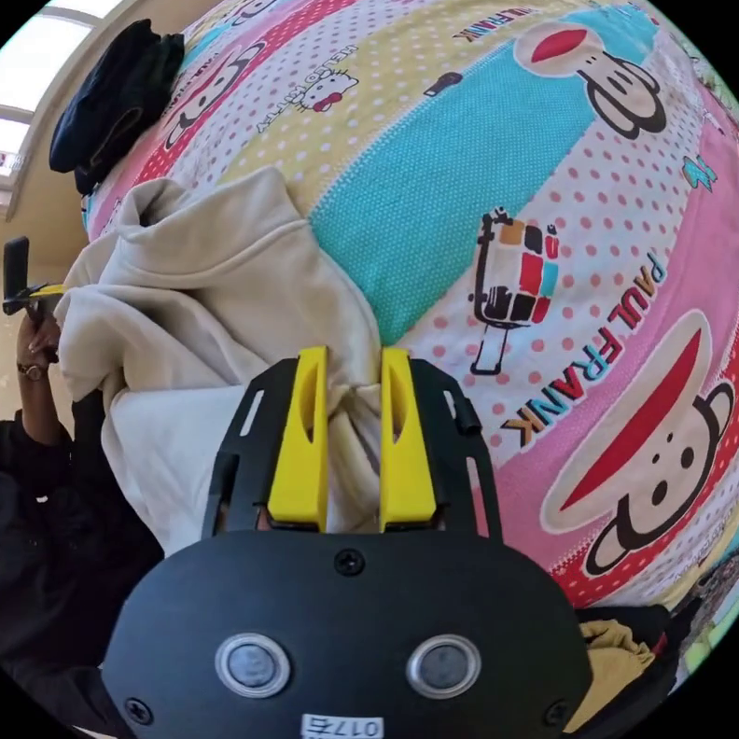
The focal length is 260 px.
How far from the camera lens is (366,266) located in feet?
0.485

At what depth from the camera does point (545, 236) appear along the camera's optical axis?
128mm

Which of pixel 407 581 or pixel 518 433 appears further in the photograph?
pixel 518 433

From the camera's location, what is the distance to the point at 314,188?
150 millimetres

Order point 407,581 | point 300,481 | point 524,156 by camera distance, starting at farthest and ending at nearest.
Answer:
1. point 524,156
2. point 300,481
3. point 407,581

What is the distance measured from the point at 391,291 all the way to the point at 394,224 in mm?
42

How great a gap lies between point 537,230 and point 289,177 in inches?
6.76

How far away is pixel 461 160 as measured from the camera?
131 millimetres

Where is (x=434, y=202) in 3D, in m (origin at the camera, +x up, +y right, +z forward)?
(0.100, 0.041, 0.137)

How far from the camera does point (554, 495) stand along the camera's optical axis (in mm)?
134

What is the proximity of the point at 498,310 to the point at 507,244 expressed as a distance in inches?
1.60

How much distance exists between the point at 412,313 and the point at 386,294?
0.74 inches

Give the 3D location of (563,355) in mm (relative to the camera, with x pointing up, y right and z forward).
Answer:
(8, 116, 133)

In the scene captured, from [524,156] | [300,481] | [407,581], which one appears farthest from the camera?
[524,156]

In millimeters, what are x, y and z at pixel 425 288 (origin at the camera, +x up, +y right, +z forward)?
(46, 33, 146)

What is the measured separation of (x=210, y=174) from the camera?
0.171 metres

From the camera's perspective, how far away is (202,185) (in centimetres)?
17.3

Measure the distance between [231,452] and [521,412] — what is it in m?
0.150

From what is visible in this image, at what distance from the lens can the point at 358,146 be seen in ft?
0.463

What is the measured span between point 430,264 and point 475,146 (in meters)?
0.094

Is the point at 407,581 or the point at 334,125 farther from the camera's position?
the point at 334,125

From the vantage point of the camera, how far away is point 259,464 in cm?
6.9

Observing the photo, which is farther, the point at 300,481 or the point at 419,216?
the point at 419,216
